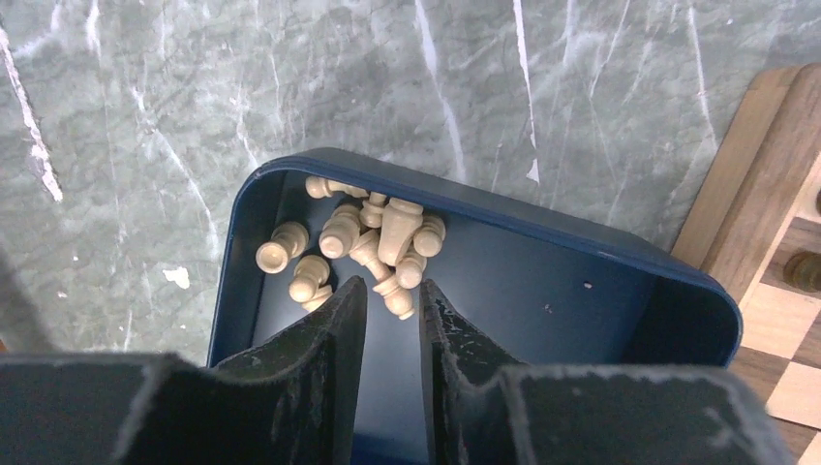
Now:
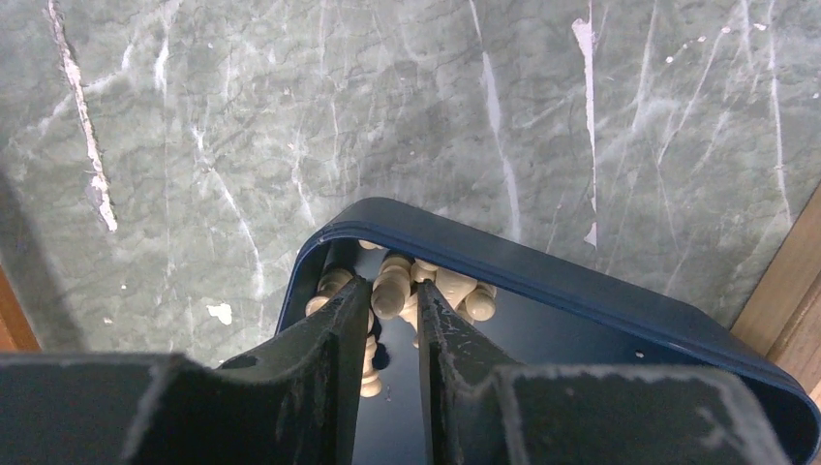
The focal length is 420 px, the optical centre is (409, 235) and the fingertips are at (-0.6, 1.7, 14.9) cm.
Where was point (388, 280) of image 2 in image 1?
[337, 223]
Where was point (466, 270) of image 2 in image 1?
[413, 198]
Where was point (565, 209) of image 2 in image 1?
[506, 147]
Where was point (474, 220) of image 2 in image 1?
[420, 164]
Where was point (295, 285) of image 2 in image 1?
[238, 229]
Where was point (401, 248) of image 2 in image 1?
[347, 182]
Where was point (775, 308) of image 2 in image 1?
[706, 227]
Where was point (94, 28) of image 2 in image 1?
out of view
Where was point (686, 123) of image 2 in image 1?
[614, 55]
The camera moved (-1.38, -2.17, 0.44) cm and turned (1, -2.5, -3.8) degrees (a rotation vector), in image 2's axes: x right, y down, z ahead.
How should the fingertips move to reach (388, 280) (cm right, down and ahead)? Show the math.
In image 1: (337, 223)
Lens distortion: small
Without the rotation = (337, 223) rotated by (-1, 2.5, 3.8) degrees = (356, 226)
Parallax in y = 226 - 280 = -54 px
Pixels from centre = 226 - 235 = -9 px
Depth = (focal length * move down - pixels from centre * move ahead) / parallax = (420 * (-2.17) - (-9) * 0.44) / (-54) = (-911.4 - (-3.96)) / (-54) = -907.44 / (-54) = 16.8 cm
Right of the camera = (x - centre x) * depth / focal length = (388 - 409) * 16.8 / 420 = -0.8 cm
Down from the camera = (y - centre y) * depth / focal length = (280 - 235) * 16.8 / 420 = 1.8 cm
From the fingertips = (right, down, depth) - fingertips = (-0.8, 1.8, 16.8) - (-0.6, 1.7, 14.9) = (-0.2, 0.1, 1.9) cm
Would closing now pinch that exact spot? maybe
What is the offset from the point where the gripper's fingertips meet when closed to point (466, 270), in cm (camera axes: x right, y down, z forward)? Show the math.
In image 1: (413, 198)
Lens distortion: small
Without the rotation = (413, 198) rotated by (-1, 2.5, 3.8) degrees = (434, 206)
Parallax in y = 206 - 270 = -64 px
Pixels from centre = 206 - 235 = -29 px
Depth = (focal length * move down - pixels from centre * move ahead) / parallax = (420 * (-2.17) - (-29) * 0.44) / (-64) = (-911.4 - (-12.76)) / (-64) = -898.64 / (-64) = 14.0 cm
Right of the camera = (x - centre x) * depth / focal length = (466 - 409) * 14.0 / 420 = 1.9 cm
Down from the camera = (y - centre y) * depth / focal length = (270 - 235) * 14.0 / 420 = 1.2 cm
From the fingertips = (right, down, depth) - fingertips = (1.9, 1.2, 14.0) - (-0.6, 1.7, 14.9) = (2.5, -0.5, -0.9) cm
Would closing now pinch that exact spot? maybe
